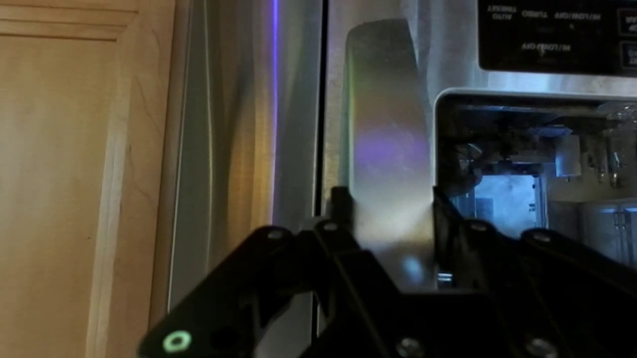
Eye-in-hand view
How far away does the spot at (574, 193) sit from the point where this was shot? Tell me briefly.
Somewhere near 0.233 m.
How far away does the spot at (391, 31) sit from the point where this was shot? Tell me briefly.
Somewhere near 0.192 m.
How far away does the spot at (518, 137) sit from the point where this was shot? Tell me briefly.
Somewhere near 0.233 m.
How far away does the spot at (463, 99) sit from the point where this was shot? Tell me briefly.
Somewhere near 0.207 m.
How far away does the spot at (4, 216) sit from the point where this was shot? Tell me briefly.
Somewhere near 0.292 m.
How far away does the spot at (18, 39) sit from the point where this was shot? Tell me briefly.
Somewhere near 0.289 m.
